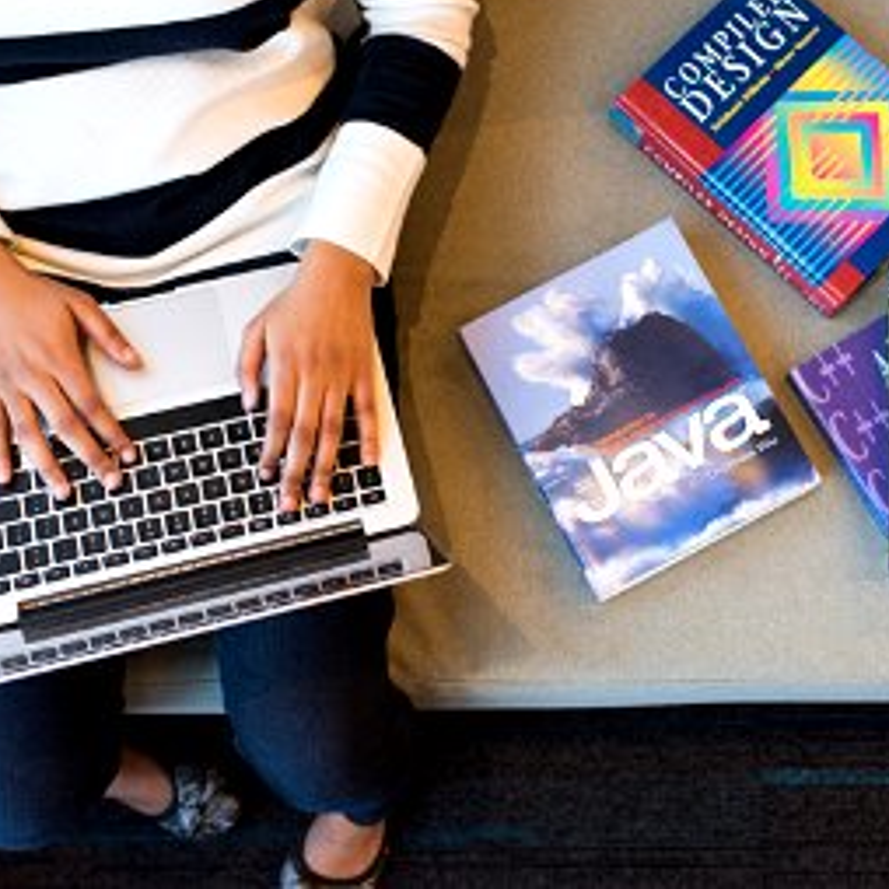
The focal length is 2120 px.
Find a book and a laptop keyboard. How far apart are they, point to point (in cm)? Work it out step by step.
Book: at (638, 411), depth ≈ 156.5 cm
Laptop keyboard: at (148, 502), depth ≈ 142.8 cm
Offset in the image plane ≈ 34.3 cm
Depth offset = 156.5 - 142.8 = 13.7 cm
Distance = √(offset in the image plane² + depth offset²) = √(34.3² + 13.7²) = 36.9 cm
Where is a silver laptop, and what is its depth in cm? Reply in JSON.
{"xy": [159, 516], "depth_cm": 142.5}
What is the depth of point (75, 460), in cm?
144.0
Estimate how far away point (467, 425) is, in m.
1.576
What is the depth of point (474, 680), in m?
1.546
